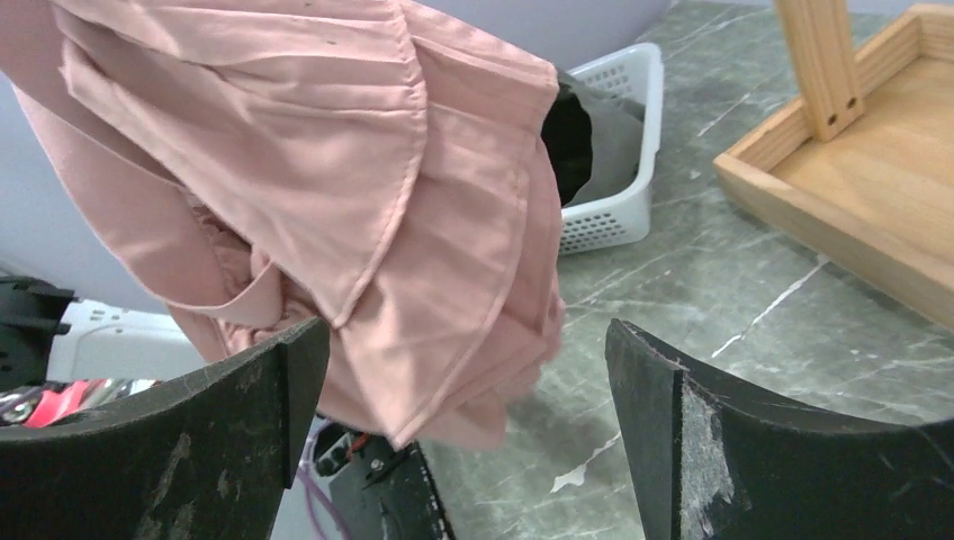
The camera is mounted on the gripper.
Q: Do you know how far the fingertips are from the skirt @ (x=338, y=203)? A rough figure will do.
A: 8 centimeters
